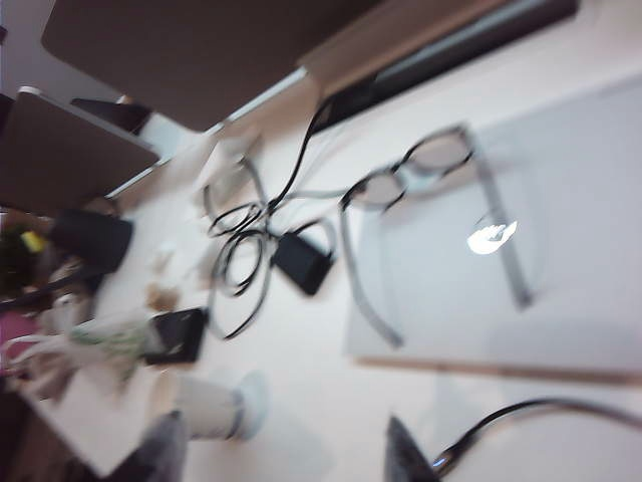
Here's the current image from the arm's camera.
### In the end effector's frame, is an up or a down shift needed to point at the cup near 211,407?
down

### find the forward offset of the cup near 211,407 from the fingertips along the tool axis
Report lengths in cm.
26.1

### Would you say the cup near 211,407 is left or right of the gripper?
left

